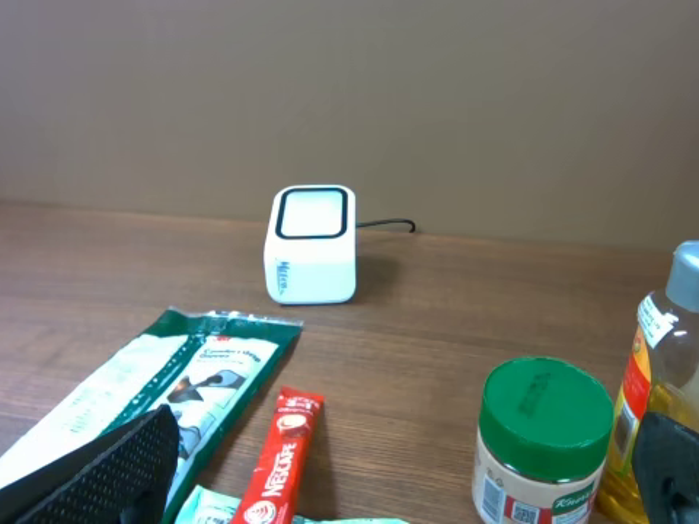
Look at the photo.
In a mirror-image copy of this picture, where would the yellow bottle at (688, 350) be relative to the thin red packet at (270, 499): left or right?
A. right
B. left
B. left
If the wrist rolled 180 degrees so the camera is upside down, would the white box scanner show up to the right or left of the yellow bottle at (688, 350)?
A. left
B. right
B. right
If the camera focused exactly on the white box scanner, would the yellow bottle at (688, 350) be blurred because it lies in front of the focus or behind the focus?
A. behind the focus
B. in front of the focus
B. in front of the focus
